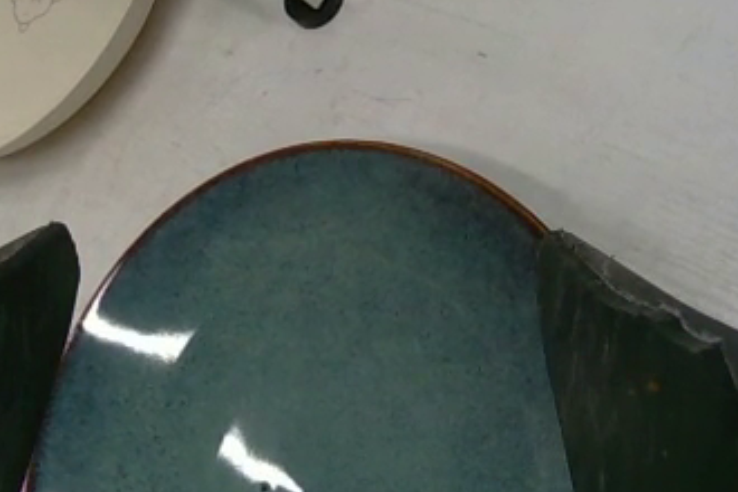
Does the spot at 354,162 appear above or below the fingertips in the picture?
above
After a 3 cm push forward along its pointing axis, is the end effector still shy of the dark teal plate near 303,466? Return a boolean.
false
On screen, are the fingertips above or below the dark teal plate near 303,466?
above
